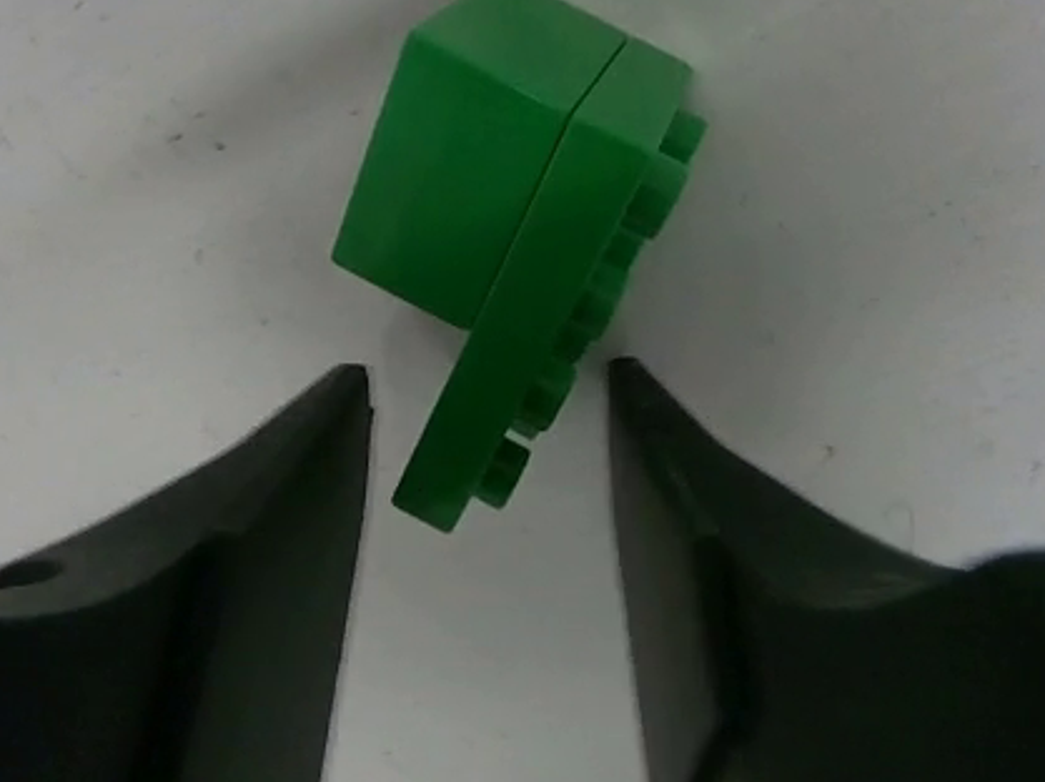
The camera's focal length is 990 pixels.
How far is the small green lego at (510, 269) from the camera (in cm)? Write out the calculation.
True span ≈ 3.3 cm
Endpoints: (354, 192), (607, 318)
Apparent span = √((607 − 354)² + (318 − 192)²) = 283 px
Depth = focal length × true span / apparent span = 990 × 3.3 / 283 = 11.5 cm
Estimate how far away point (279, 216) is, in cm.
15.8
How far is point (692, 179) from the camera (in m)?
0.136
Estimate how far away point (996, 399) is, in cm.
13.8
